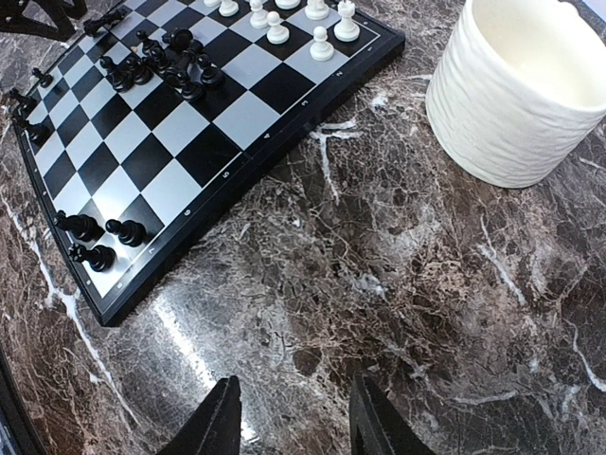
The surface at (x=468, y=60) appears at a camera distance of 4.8 in.
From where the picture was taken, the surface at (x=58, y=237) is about 7.7 in away.
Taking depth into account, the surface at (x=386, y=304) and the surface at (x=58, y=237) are 9.0 in apart.
